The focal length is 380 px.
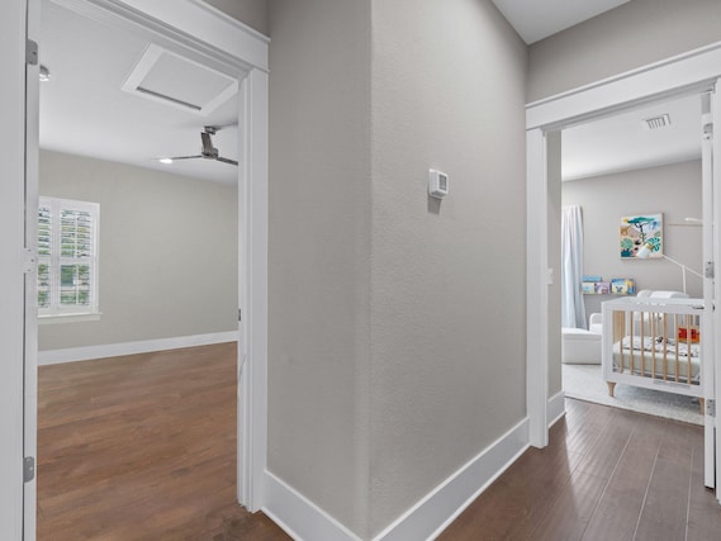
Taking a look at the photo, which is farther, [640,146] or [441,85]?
[640,146]

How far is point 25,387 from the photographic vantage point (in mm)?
1120

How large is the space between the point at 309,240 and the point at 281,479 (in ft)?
3.55

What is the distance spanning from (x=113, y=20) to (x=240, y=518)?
6.88 feet

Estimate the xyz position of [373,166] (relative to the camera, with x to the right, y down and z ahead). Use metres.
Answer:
(0.04, -0.37, 1.35)

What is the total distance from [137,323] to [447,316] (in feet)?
16.0

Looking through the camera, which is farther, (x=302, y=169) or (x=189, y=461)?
(x=189, y=461)

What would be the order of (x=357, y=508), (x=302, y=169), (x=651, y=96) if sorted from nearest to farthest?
(x=357, y=508)
(x=302, y=169)
(x=651, y=96)

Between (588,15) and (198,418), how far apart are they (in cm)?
373

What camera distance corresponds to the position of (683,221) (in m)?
5.33

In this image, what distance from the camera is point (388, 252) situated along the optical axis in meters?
1.42

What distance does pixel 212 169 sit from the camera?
202 inches

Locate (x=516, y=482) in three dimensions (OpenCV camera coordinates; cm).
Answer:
(83, 113, 202)

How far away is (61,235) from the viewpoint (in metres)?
4.56

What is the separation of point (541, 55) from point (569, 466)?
2.53 meters

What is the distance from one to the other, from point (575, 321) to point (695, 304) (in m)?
3.07

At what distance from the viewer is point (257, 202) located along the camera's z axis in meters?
1.75

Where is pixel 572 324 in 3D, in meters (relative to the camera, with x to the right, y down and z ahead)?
(3.48, 0.90, 6.27)

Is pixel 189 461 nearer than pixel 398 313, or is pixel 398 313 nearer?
pixel 398 313

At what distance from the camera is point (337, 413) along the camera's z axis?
56.8 inches

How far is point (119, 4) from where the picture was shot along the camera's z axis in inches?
51.2

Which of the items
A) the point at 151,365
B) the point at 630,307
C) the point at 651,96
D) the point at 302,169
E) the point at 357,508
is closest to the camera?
the point at 357,508

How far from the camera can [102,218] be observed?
483 centimetres
